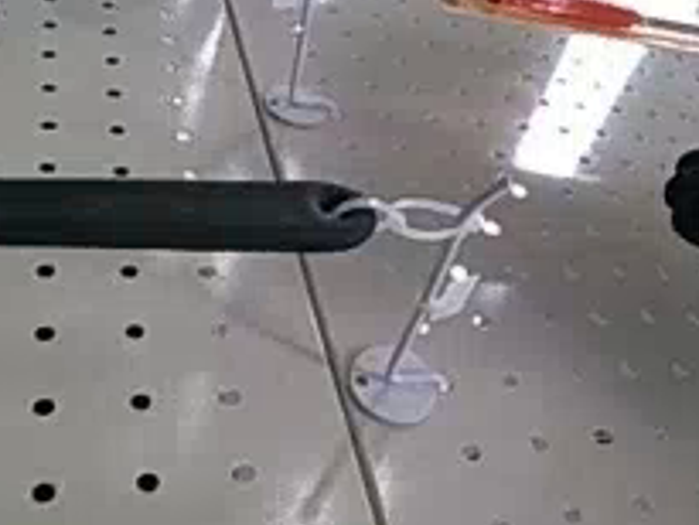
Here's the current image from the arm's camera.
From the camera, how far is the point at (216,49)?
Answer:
404 millimetres
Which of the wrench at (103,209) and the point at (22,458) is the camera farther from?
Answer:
the point at (22,458)
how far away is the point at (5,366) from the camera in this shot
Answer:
231 millimetres
